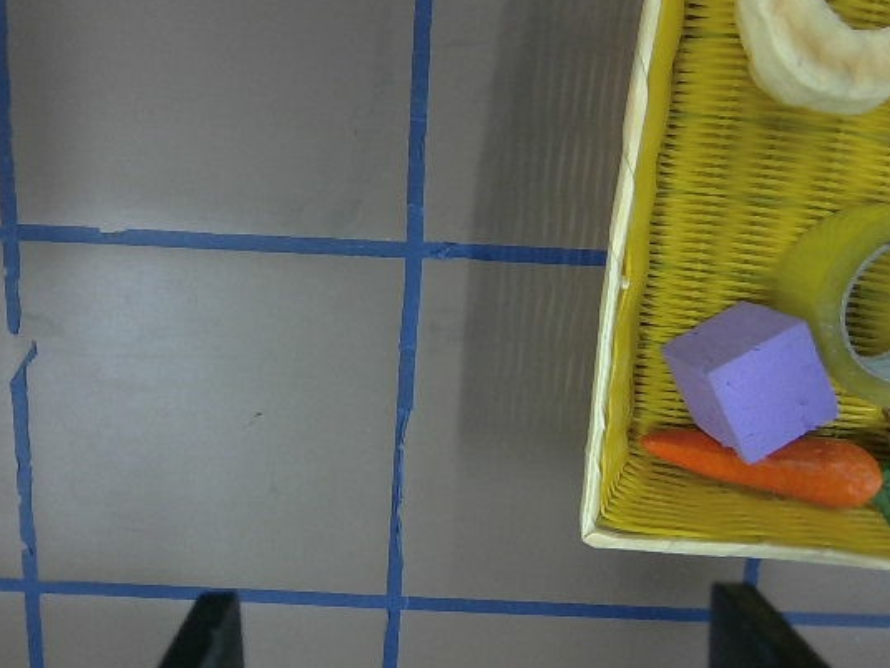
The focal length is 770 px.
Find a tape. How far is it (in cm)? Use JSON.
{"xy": [817, 276], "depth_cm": 43.1}
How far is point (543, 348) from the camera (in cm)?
48.8
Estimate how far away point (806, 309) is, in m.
0.434
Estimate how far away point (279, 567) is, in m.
0.521
